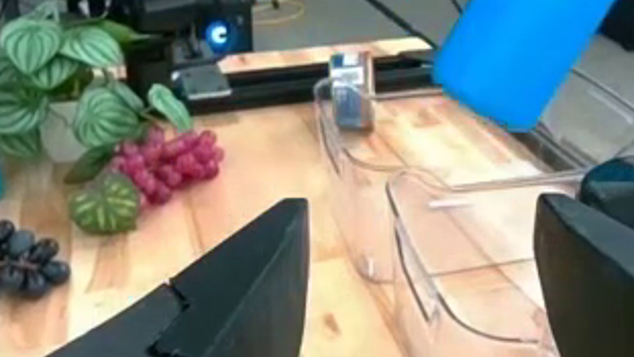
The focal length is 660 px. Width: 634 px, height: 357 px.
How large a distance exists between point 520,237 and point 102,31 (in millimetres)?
422

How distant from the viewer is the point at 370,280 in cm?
51.4

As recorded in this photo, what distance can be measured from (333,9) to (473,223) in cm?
339.7

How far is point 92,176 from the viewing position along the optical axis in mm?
613

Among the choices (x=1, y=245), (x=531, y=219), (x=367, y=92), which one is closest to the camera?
(x=1, y=245)

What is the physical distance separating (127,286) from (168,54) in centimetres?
26.9

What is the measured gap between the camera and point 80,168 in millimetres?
609

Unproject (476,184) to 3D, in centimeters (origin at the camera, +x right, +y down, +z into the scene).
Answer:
(14.8, 0.5, 61.0)

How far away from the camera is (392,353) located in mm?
447

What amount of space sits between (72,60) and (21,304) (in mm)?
224

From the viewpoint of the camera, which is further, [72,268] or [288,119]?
[288,119]

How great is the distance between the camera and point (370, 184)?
0.59m

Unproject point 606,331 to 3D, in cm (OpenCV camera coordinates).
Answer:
(3.6, 1.9, 8.1)

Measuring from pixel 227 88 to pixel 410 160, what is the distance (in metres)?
0.24

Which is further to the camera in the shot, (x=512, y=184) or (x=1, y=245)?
(x=512, y=184)

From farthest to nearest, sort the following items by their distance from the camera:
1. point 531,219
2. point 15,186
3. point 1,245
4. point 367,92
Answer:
point 367,92
point 15,186
point 531,219
point 1,245

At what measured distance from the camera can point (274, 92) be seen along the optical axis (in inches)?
31.36

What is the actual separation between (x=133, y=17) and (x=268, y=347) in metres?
0.63

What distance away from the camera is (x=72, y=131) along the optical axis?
60.5 centimetres

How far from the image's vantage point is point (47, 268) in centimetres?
50.5

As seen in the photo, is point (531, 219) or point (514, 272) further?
point (531, 219)

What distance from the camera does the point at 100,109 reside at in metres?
0.60

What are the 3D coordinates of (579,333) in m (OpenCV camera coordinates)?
(0.036, 0.021, 0.089)
